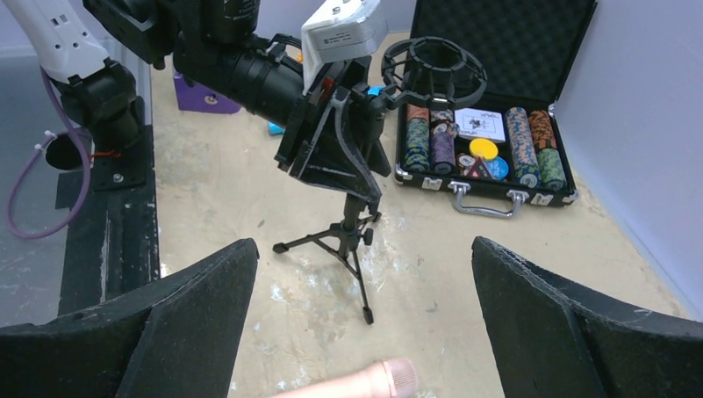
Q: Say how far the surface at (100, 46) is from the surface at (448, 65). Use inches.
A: about 17.5 inches
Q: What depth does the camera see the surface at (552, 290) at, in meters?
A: about 0.089 meters
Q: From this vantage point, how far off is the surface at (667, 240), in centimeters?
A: about 57.5 centimeters
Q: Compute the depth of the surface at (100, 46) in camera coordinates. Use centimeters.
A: about 49.6 centimeters
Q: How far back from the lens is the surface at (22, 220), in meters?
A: about 0.532 meters
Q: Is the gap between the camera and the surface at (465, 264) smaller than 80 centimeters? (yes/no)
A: yes
